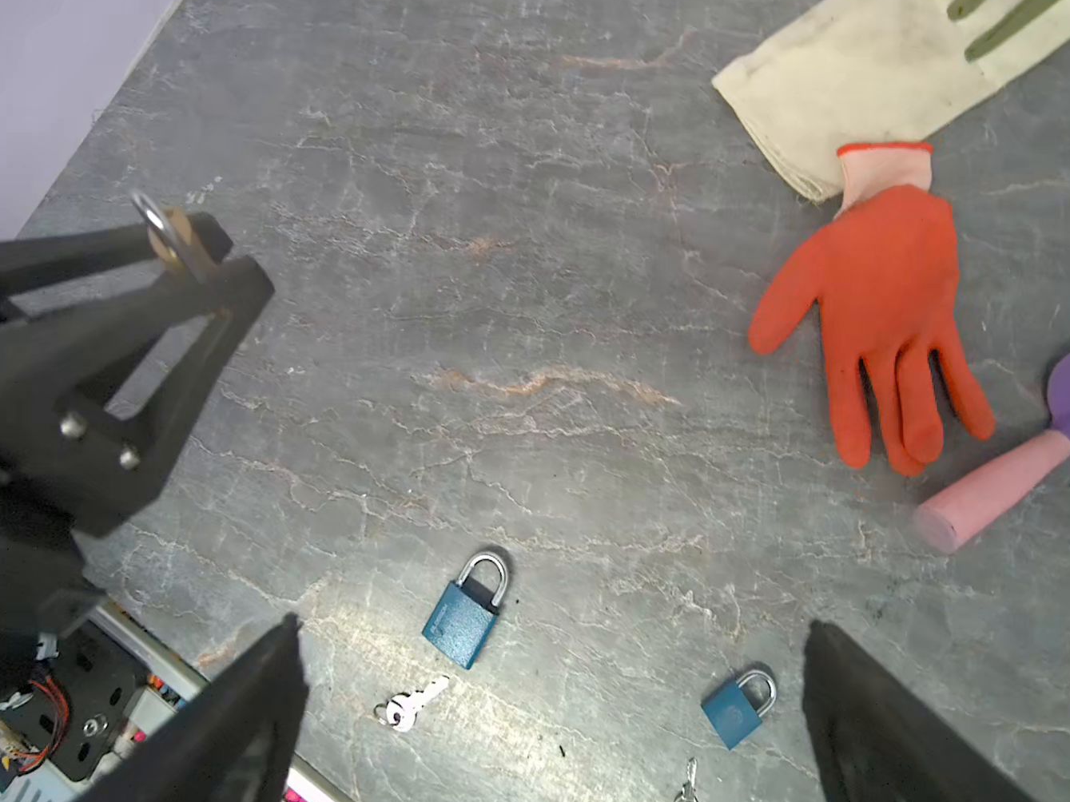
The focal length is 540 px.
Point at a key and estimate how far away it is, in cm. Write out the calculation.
Pixel: (412, 704)
Endpoints: (384, 723), (447, 686)
Size in pixels = sqrt((447 - 384)^2 + (723 - 686)^2) = 73 px
Physical size: about 4.5 cm
Depth = focal length * physical size / size in pixels = 540 * 4.5 / 73 = 33.3 cm
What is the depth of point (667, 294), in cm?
38.6
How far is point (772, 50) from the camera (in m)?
0.41
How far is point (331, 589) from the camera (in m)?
0.37
